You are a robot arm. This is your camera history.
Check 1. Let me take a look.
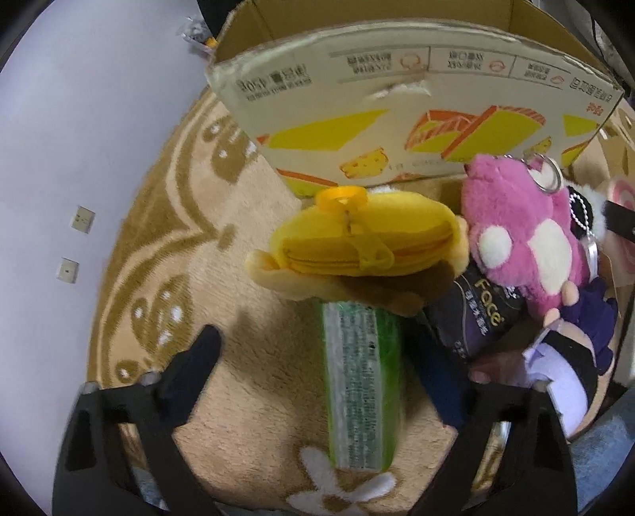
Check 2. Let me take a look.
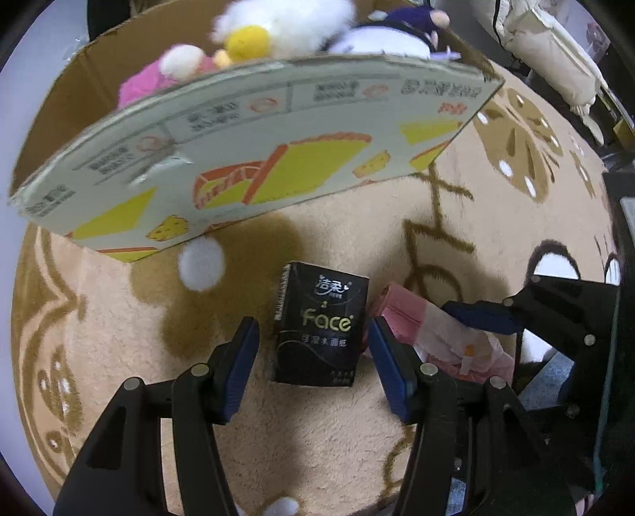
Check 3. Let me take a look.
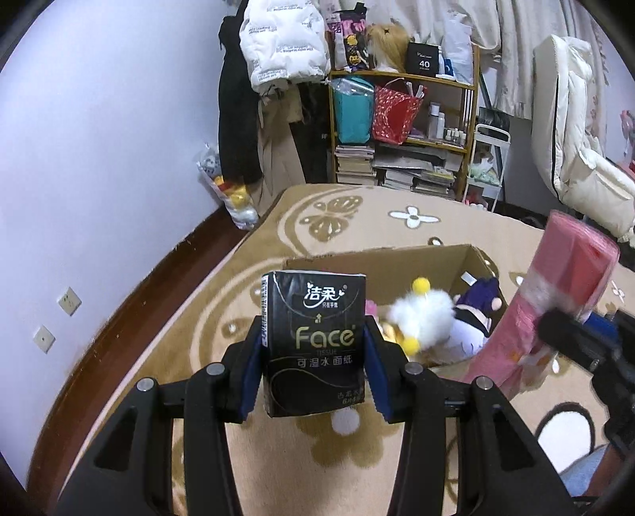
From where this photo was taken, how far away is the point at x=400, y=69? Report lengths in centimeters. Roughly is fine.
82 centimetres
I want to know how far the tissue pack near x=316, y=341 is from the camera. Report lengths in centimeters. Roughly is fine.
10 centimetres
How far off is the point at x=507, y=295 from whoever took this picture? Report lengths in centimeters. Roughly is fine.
33 centimetres
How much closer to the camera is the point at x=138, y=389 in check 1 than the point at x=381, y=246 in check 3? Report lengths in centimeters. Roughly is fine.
37 centimetres
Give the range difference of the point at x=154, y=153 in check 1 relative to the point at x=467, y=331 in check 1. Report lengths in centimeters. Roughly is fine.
71 centimetres
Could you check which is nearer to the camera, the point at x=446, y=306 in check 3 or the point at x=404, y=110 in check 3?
The point at x=446, y=306 in check 3
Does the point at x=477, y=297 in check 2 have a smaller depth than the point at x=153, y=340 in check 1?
Yes
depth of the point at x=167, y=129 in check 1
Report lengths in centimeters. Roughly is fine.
83 centimetres
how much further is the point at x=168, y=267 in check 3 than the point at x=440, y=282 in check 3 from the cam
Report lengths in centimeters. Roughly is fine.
72 centimetres
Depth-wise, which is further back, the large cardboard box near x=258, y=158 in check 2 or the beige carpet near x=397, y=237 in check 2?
The beige carpet
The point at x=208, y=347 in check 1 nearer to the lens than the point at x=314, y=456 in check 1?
Yes
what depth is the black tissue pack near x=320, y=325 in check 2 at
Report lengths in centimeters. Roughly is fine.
12 centimetres
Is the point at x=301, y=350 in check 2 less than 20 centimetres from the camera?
Yes
